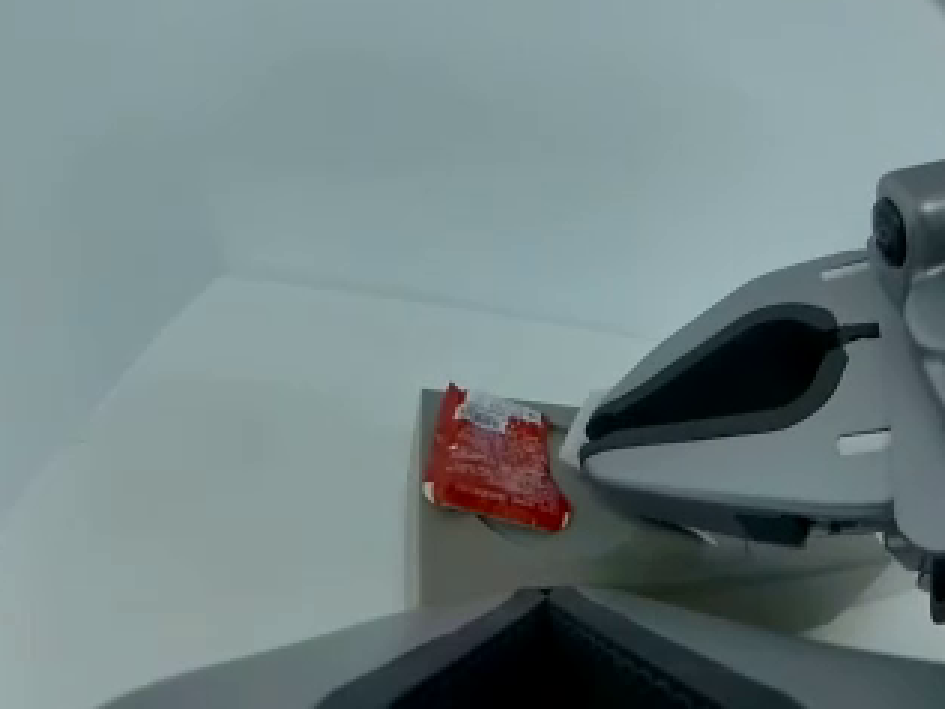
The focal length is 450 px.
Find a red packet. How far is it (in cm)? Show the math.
Position in the image: (491, 459)
Edge pixels: (433, 443), (552, 472)
Size in the image = √((552 − 433)² + (472 − 443)²) = 122 px
Real size ≈ 5.1 cm
Depth = focal length × real size ÷ size in the image = 450 × 5.1 ÷ 122 = 18.8 cm
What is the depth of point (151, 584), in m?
0.155
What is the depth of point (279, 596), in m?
0.176
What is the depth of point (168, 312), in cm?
41.6
